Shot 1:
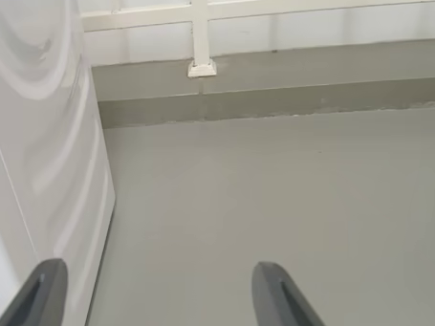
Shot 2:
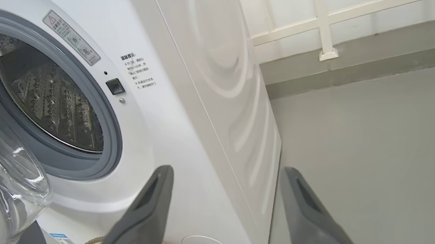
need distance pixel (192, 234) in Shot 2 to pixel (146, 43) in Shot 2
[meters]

That's roughly 0.382 metres.

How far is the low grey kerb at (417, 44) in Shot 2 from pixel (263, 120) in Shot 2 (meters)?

My estimate is 0.694 metres.

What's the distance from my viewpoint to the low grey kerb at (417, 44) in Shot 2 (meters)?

Somewhere near 0.949 metres.

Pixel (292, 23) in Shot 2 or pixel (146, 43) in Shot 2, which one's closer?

Pixel (146, 43) in Shot 2 is closer to the camera.

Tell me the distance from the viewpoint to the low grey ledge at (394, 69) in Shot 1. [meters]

It's 1.174 metres away.

